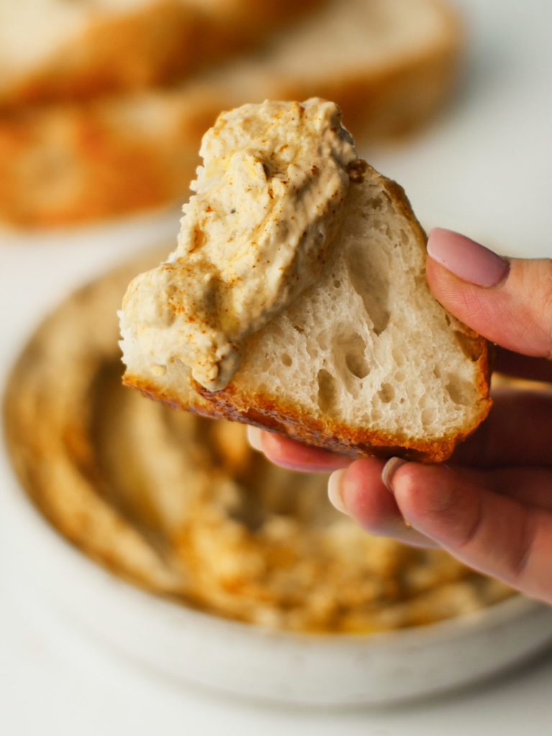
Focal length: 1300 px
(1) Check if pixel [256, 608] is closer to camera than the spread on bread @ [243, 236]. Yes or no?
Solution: No.
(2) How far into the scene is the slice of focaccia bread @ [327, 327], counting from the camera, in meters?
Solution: 0.241
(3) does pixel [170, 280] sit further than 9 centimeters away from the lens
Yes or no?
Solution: Yes.
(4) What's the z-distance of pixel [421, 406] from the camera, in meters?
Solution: 0.243
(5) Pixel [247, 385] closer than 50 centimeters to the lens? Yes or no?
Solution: Yes.
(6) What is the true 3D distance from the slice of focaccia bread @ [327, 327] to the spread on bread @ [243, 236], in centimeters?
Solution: 2.5
